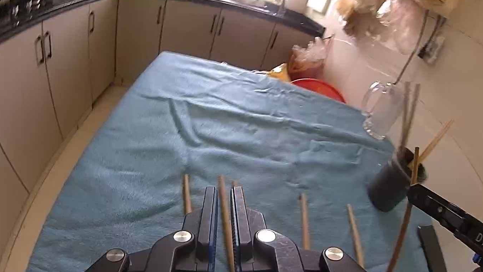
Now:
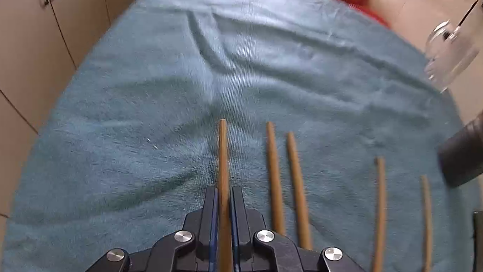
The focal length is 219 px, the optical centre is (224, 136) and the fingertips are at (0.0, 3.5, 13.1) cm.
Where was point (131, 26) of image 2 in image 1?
[130, 107]
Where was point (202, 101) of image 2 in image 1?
[180, 163]
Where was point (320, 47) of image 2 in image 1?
[262, 124]
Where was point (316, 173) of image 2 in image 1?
[252, 204]
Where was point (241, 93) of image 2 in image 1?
[204, 158]
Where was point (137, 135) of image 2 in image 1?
[140, 180]
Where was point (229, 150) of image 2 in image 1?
[196, 190]
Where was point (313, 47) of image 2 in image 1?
[257, 125]
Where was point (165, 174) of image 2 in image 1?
[159, 202]
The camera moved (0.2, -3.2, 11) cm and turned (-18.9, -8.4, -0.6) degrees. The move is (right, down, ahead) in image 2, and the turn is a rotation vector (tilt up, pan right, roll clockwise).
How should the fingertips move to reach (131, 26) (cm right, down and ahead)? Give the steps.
Match in image 1: (130, 107)
Lens distortion: too large to triangulate
Depth by eye ~ 21.3 cm
Right of the camera ~ -10.7 cm
Down from the camera ~ -12.7 cm
From the fingertips = (right, down, depth) - fingertips = (-10.7, -12.7, 21.3) - (0.0, 3.5, 13.1) = (-10.7, -16.2, 8.2) cm
Would closing now pinch that exact spot? no
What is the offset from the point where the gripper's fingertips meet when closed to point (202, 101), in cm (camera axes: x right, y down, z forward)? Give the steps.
Match in image 1: (180, 163)
Lens distortion: too large to triangulate
Depth by eye ~ 17.5 cm
Right of the camera = (x - centre x) * depth / focal length = (202 - 224) * 17.5 / 219 = -1.8 cm
Down from the camera = (y - centre y) * depth / focal length = (101 - 136) * 17.5 / 219 = -2.8 cm
From the fingertips = (right, down, depth) - fingertips = (-1.8, -2.8, 17.5) - (0.0, 3.5, 13.1) = (-1.8, -6.3, 4.4) cm
Would closing now pinch that exact spot? no
